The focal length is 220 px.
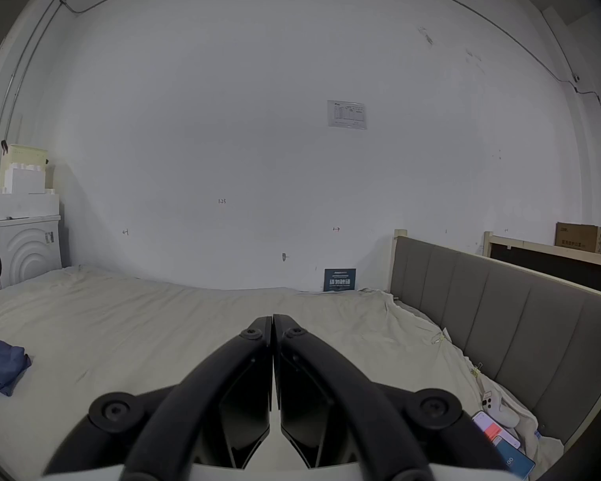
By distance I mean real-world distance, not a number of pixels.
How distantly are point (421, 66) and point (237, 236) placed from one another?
5.362ft

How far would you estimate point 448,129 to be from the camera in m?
1.14

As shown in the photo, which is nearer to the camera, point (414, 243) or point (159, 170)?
point (414, 243)

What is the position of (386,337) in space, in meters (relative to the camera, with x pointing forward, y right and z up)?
(0.690, 0.294, -0.330)

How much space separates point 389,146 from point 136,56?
6.015 feet

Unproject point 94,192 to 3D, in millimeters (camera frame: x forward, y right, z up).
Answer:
(1027, -1358, 291)

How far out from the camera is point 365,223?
3.905 feet

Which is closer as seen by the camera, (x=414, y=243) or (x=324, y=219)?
(x=414, y=243)

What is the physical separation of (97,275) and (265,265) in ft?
3.34

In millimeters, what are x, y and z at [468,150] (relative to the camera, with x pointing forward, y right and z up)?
(1170, 1168, 573)

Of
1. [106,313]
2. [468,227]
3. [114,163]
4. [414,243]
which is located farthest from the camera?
[468,227]

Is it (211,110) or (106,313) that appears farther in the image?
(211,110)

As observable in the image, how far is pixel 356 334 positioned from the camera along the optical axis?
0.72 metres

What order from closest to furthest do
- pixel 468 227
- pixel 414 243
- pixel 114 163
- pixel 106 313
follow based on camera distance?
pixel 106 313 → pixel 414 243 → pixel 114 163 → pixel 468 227

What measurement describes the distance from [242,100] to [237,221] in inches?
26.68

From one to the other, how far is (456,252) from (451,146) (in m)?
0.93

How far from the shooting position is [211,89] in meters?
1.01

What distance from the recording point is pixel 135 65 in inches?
35.97

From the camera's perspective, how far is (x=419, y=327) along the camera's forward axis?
2.338 feet

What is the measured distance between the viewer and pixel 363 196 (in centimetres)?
116.9

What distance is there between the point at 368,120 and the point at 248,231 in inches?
35.99

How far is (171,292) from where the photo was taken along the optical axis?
0.96 metres

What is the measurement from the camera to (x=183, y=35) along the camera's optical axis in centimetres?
91.6
